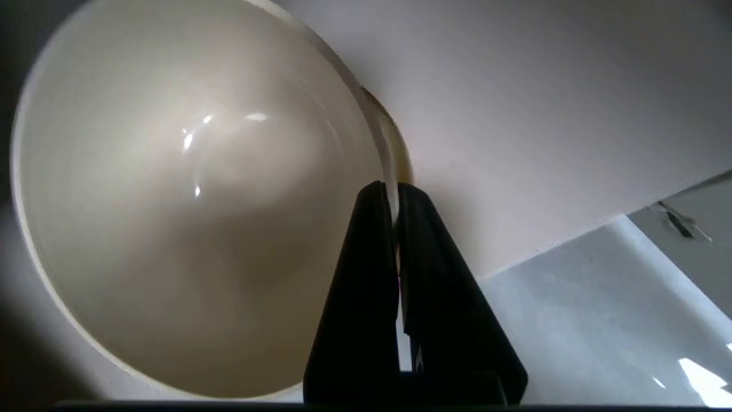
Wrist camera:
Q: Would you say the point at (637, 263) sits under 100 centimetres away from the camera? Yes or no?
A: Yes
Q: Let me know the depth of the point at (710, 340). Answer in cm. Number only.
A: 46.1
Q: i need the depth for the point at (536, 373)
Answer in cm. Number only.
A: 53.2
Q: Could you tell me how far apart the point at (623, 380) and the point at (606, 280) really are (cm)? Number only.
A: 13.0
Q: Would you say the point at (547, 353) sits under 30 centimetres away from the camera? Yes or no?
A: No
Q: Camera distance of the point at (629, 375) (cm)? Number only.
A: 48.9
